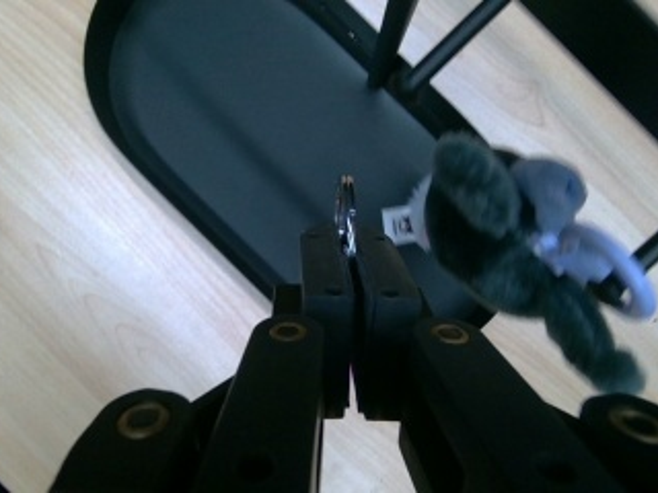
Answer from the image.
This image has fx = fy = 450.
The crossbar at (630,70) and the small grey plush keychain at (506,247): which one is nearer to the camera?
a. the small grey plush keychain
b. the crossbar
b.

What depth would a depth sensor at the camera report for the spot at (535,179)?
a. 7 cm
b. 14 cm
b.

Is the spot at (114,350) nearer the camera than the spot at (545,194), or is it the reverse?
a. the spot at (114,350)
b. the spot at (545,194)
b.

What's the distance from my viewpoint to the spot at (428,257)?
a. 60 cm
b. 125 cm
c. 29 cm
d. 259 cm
c.

